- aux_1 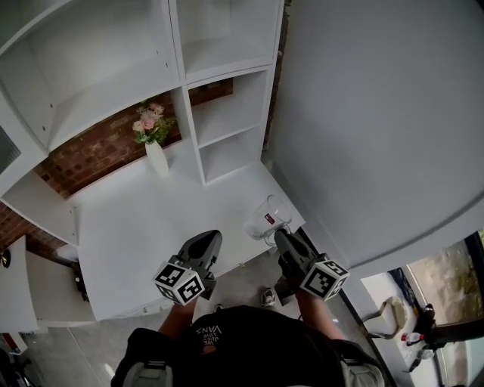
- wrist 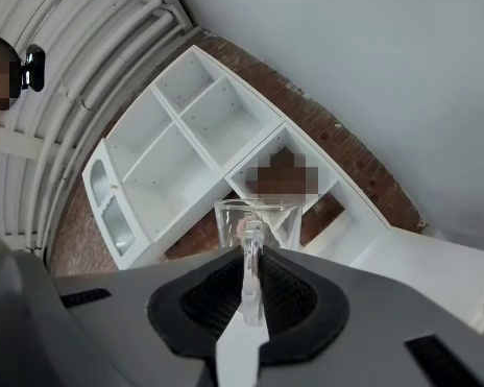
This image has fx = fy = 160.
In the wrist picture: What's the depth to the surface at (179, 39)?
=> 39.4 inches
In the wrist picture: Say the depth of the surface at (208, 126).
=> 29.8 inches
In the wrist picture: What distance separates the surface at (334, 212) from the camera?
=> 28.3 inches
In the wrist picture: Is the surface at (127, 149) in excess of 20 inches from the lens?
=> yes
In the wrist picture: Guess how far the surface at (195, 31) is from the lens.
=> 37.8 inches
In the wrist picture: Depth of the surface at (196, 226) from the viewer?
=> 35.9 inches
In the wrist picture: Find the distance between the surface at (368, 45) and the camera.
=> 10.0 inches
